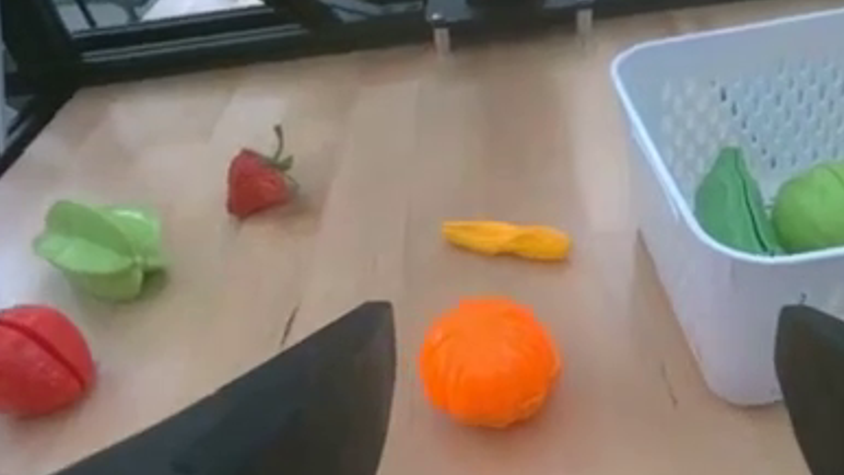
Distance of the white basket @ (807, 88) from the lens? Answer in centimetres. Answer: 33.9 centimetres
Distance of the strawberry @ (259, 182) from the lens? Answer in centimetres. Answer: 38.9 centimetres
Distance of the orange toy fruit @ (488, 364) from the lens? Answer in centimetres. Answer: 25.9 centimetres
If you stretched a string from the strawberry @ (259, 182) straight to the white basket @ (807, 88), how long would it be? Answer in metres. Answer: 0.289 metres
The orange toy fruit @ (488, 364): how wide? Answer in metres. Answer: 0.052 metres
